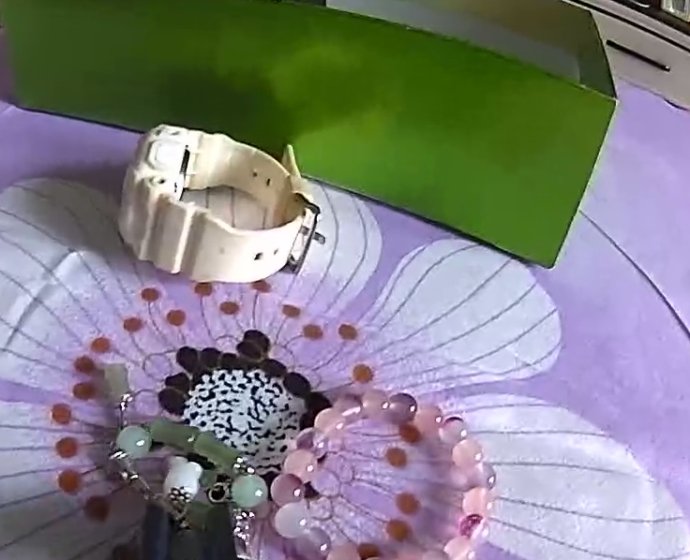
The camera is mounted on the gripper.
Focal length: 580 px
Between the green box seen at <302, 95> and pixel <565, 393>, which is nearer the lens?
pixel <565, 393>

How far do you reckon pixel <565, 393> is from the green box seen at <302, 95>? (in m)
0.141 m

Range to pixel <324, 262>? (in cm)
20.0 cm

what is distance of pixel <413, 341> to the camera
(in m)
0.179 m

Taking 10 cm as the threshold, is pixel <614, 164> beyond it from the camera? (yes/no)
yes

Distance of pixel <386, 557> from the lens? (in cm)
12.3 cm

